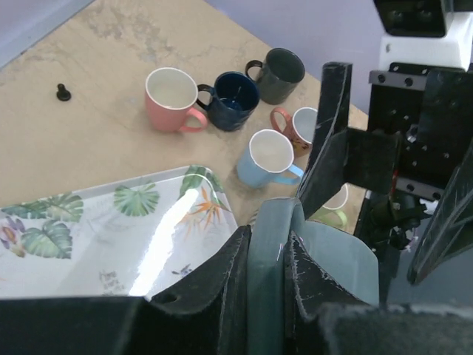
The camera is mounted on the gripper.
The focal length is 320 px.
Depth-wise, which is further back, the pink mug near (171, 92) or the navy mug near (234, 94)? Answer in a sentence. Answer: The navy mug is farther.
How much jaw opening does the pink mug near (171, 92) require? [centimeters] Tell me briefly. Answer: 8.2 cm, roughly.
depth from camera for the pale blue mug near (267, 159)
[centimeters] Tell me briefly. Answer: Depth: 57.6 cm.
